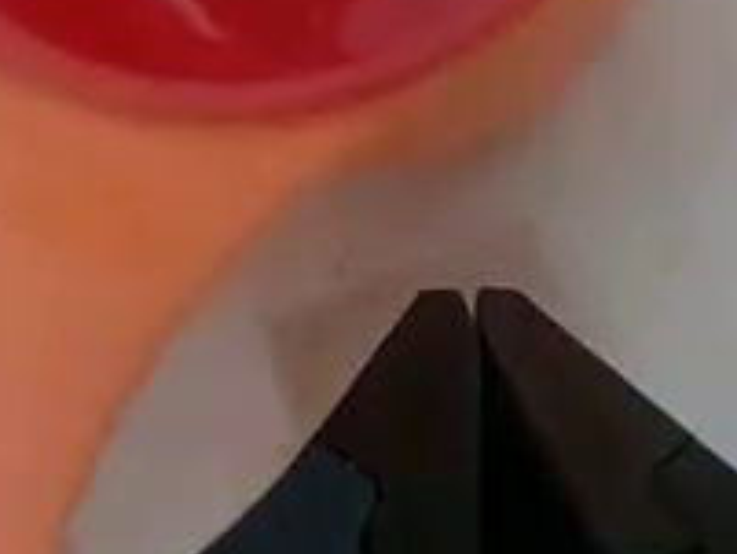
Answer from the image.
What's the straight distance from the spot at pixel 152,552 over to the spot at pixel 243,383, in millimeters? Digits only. 25
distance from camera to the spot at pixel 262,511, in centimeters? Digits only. 6.7
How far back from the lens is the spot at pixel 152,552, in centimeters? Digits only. 16.0
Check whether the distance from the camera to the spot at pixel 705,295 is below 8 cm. nope
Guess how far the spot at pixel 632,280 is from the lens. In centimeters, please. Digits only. 15.1
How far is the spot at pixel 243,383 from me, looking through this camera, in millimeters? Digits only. 160
